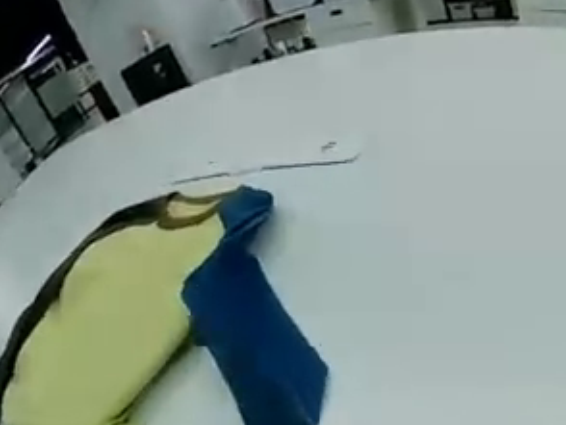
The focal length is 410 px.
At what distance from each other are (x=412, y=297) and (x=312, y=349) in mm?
74

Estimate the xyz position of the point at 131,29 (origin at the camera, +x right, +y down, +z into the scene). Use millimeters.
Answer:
(-1141, -1425, 2691)

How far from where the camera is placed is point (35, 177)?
1507 millimetres

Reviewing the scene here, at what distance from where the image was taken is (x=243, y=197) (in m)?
0.433

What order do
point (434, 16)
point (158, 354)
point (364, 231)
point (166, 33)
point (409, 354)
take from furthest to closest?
point (434, 16)
point (166, 33)
point (364, 231)
point (158, 354)
point (409, 354)

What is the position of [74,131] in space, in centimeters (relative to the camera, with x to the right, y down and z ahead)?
(-330.2, -146.0, 580.2)

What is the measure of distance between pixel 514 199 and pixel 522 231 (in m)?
0.041

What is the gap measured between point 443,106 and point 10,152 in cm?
680.3

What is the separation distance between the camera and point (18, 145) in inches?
217.21

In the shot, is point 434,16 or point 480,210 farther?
point 434,16

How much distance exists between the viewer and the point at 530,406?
0.523 ft

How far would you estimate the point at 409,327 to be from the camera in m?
0.232

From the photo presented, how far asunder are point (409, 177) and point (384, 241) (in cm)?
9.1

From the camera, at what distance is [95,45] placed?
2.928 meters

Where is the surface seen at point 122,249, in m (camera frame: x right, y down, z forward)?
(-0.198, 0.036, 0.472)

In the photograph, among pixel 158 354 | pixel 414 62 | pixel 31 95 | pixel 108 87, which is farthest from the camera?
pixel 31 95

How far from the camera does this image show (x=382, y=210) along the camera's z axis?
1.112 feet

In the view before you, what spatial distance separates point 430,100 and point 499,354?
388 millimetres

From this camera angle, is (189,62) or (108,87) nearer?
(189,62)

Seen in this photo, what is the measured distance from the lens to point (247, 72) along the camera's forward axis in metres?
1.078

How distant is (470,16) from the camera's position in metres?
3.890

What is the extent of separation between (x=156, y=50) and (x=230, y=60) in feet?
1.994

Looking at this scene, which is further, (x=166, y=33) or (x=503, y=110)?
(x=166, y=33)
